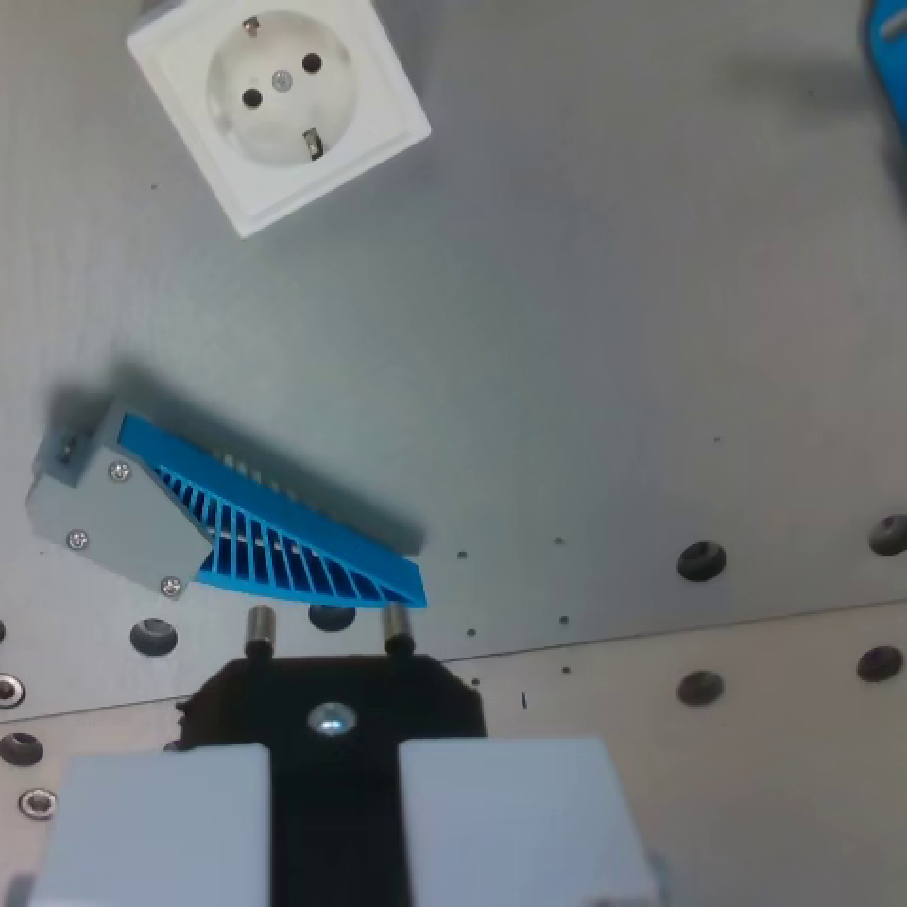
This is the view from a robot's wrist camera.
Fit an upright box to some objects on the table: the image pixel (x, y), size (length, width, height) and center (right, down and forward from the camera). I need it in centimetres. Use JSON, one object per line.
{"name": "blue plastic part", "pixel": [267, 543], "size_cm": [12.2, 3.3, 3.4], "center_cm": [-6.7, 2.8, 40.0]}

